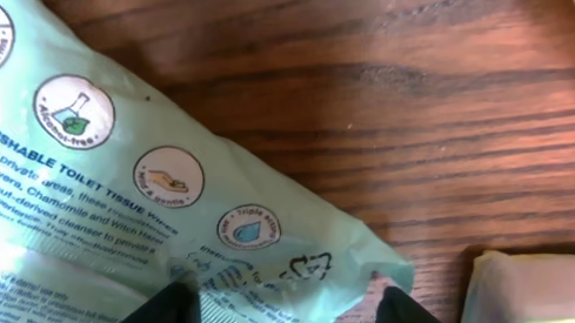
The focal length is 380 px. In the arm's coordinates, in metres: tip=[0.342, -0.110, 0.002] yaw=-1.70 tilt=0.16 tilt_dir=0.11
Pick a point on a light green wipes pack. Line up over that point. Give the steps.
Light green wipes pack: at (82, 192)
Spot straight below the gripper: (279, 303)
Gap right in the picture ≈ -0.040 m
Gap up in the picture ≈ 0.032 m
Picture right, in the arm's axes = (cos(yaw), sin(yaw)) = (cos(-1.70), sin(-1.70)) = (-0.129, -0.992)
Picture up, in the arm's axes = (-sin(yaw), cos(yaw)) = (0.992, -0.129)
Move = gap right × picture right + gap up × picture up = -0.040 × (-0.129, -0.992) + 0.032 × (0.992, -0.129) = (0.037, 0.036) m
Target = tip + move = (0.342, -0.110) + (0.037, 0.036) = (0.379, -0.074) m
Length of the move = √(0.037² + 0.036²) = 0.052 m
Lined up already (within 0.02 m)? 0.052 ≥ 0.02, so no
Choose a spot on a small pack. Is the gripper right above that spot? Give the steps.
Small pack: at (565, 321)
Spot straight below the gripper: (279, 303)
Gap right in the picture ≈ 0.058 m
Gap up in the picture ≈ 0.010 m (measured parallel to the ground, though from here the point appears below the landing spot)
Picture right, in the arm's axes = (cos(yaw), sin(yaw)) = (cos(-1.70), sin(-1.70)) = (-0.129, -0.992)
Picture up, in the arm's axes = (-sin(yaw), cos(yaw)) = (0.992, -0.129)
Move = gap right × picture right + gap up × picture up = 0.058 × (-0.129, -0.992) + 0.010 × (0.992, -0.129) = (0.002, -0.059) m
Target = tip + move = (0.342, -0.110) + (0.002, -0.059) = (0.344, -0.169) m
Length of the move = √(0.002² + (-0.059)²) = 0.059 m
Lined up (within 0.02 m)? 0.059 ≥ 0.02, so no
